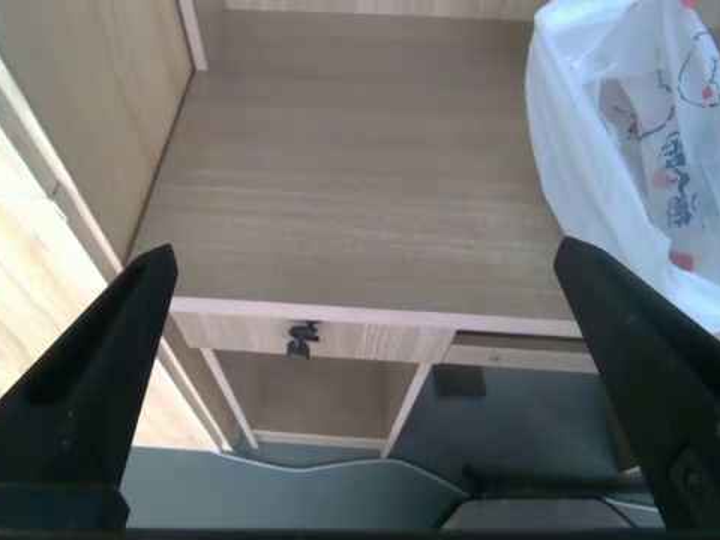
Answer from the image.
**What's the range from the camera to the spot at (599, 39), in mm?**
The spot at (599, 39) sits about 565 mm away.

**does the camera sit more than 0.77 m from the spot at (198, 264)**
No

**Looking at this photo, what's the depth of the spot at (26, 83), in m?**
Depth: 0.287 m.

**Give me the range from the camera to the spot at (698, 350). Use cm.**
About 9.3 cm.

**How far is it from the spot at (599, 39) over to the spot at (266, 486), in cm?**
About 92.4 cm.

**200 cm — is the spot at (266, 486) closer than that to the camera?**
Yes

